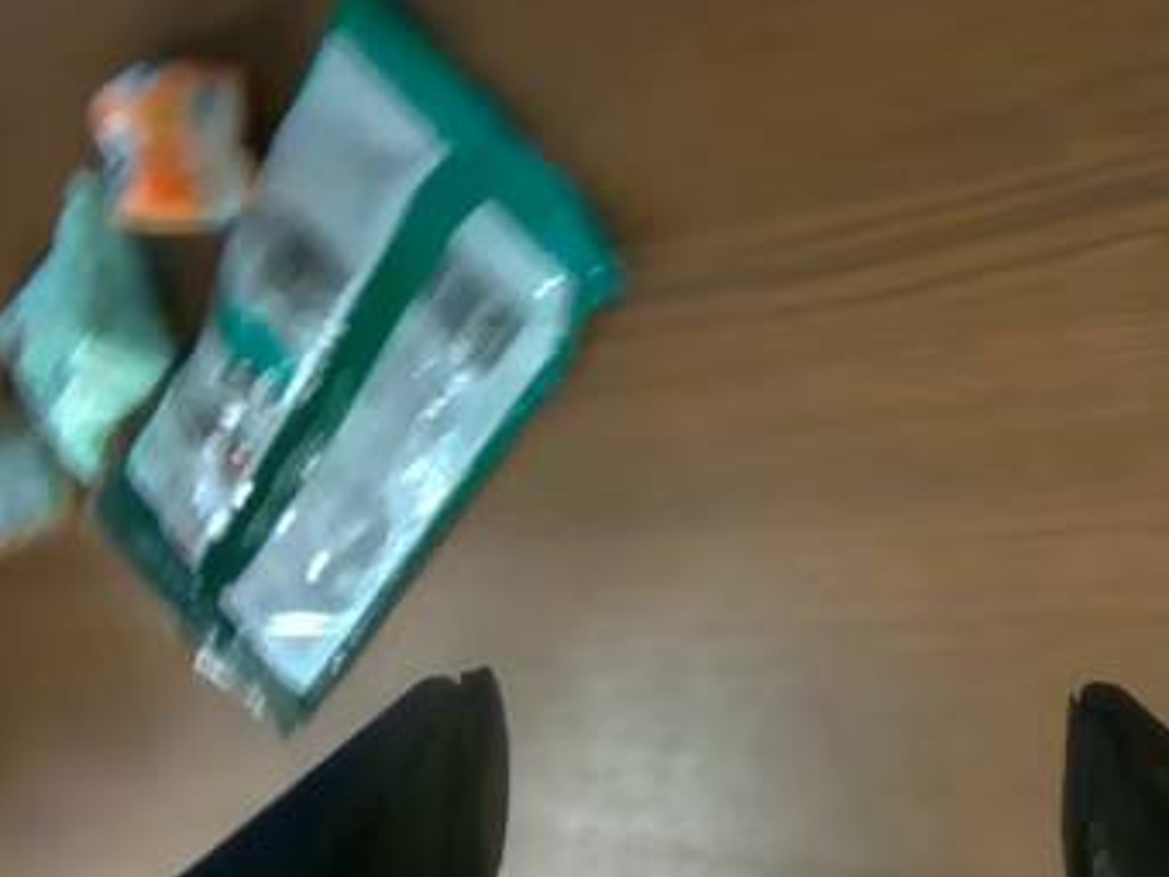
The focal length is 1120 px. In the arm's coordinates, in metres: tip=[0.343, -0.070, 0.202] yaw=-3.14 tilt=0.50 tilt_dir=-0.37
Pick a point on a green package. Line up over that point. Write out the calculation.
Green package: pixel (414, 273)
Going straight down, the gripper lands at: (1139, 290)
Offset right in the image ≈ -0.224 m
Offset up in the image ≈ -0.015 m
Image right, in the arm's axes = (cos(yaw), sin(yaw)) = (cos(-3.14), sin(-3.14)) = (-1.000, -0.002)
Image up, in the arm's axes = (-sin(yaw), cos(yaw)) = (0.002, -1.000)
Move = offset right · image right + offset up · image up = -0.224 · (-1.000, -0.002) + (-0.015) · (0.002, -1.000) = (0.224, 0.015) m
Target = tip + move = (0.343, -0.070) + (0.224, 0.015) = (0.567, -0.055) m
Length of the move = √(0.224² + 0.015²) = 0.225 m
Lined up before moving (within 0.02 m)? 0.225 ≥ 0.02, so no
